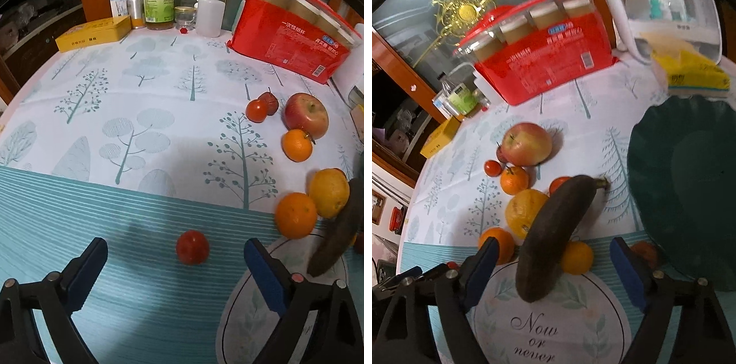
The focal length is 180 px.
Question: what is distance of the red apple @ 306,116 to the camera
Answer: 16.5 cm

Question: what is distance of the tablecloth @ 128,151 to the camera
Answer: 17.9 cm

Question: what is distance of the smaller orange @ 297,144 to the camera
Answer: 16.9 cm

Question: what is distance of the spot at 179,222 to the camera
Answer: 15.5 cm

